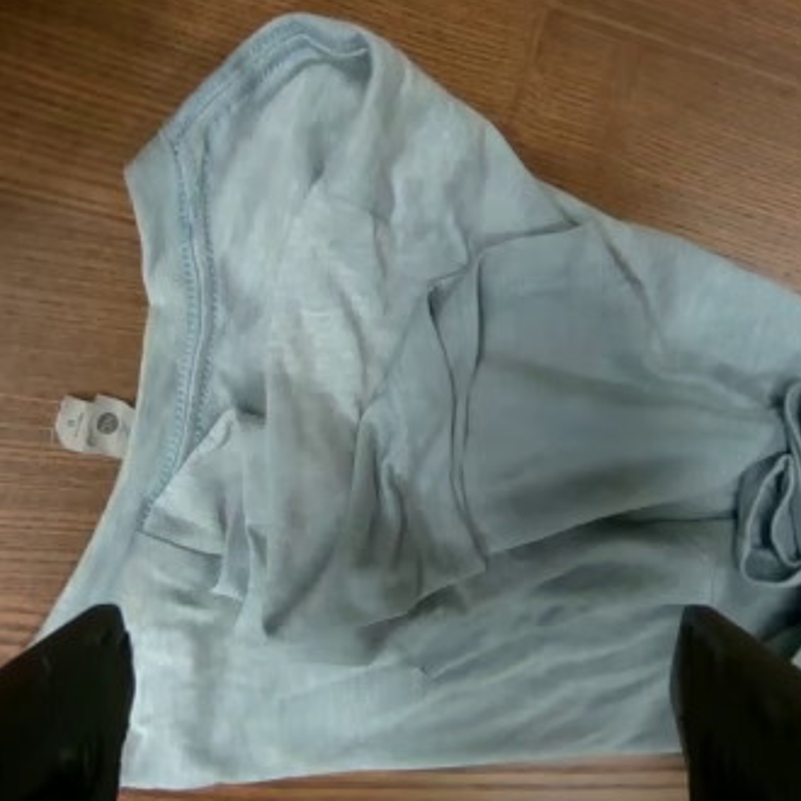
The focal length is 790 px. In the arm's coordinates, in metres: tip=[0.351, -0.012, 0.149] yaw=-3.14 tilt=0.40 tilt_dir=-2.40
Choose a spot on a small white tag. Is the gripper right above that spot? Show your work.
Small white tag: at (93, 428)
Spot straight below the gripper: (252, 378)
Gap right in the image: about -0.047 m
Gap up in the image: about -0.013 m
Image right, in the arm's axes = (cos(yaw), sin(yaw)) = (cos(-3.14), sin(-3.14)) = (-1.000, -0.002)
Image up, in the arm's axes = (-sin(yaw), cos(yaw)) = (0.002, -1.000)
Move = gap right * image right + gap up * image up = -0.047 * (-1.000, -0.002) + (-0.013) * (0.002, -1.000) = (0.047, 0.013) m
New position = tip + move = (0.351, -0.012) + (0.047, 0.013) = (0.398, 0.001) m
Length of the move = sqrt(0.047^2 + 0.013^2) = 0.049 m
Lined up (within 0.02 m)? 0.049 >= 0.02, so no
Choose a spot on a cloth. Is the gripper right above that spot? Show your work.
Cloth: at (501, 425)
Spot straight below the gripper: (252, 378)
Gap right in the image: about 0.084 m
Gap up in the image: about -0.020 m
Image right, in the arm's axes = (cos(yaw), sin(yaw)) = (cos(-3.14), sin(-3.14)) = (-1.000, -0.002)
Image up, in the arm's axes = (-sin(yaw), cos(yaw)) = (0.002, -1.000)
Move = gap right * image right + gap up * image up = 0.084 * (-1.000, -0.002) + (-0.020) * (0.002, -1.000) = (-0.084, 0.020) m
New position = tip + move = (0.351, -0.012) + (-0.084, 0.020) = (0.267, 0.008) m
Length of the move = sqrt((-0.084)^2 + 0.020^2) = 0.086 m
Lined up (within 0.02 m)? 0.086 >= 0.02, so no
